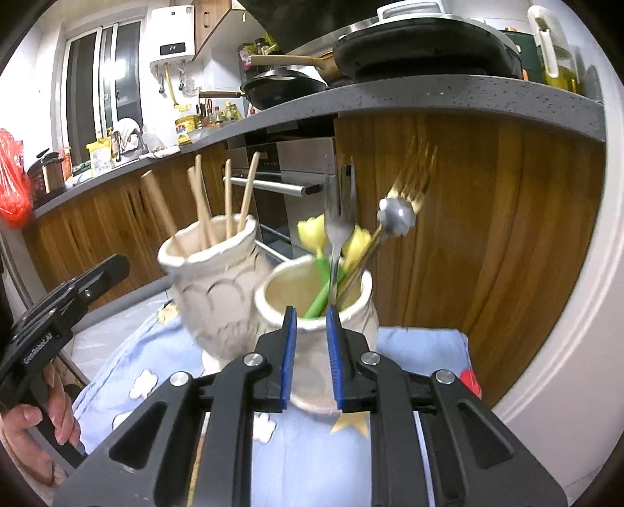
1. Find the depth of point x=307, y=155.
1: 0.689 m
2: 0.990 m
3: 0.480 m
3
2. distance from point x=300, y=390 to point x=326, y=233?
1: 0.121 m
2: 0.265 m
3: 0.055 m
1
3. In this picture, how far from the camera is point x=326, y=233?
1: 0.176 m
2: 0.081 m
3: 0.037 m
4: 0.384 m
1
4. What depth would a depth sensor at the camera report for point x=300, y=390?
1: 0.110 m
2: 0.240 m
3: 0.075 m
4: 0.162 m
4
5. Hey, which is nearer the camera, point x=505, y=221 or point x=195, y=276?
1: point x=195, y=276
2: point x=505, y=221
1
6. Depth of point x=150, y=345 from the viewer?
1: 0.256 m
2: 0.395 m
1
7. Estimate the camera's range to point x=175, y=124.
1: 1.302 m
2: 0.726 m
1
